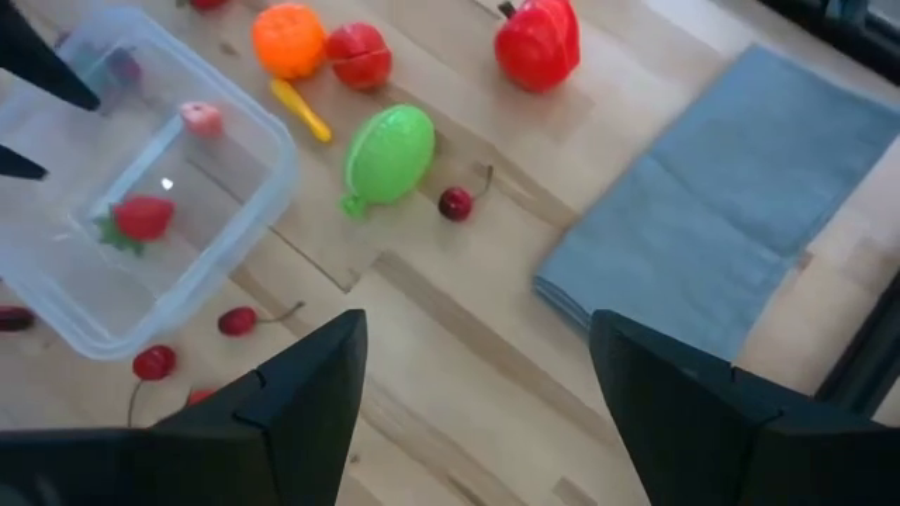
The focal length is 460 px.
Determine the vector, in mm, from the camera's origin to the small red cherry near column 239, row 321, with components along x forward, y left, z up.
(301, 138, -46)
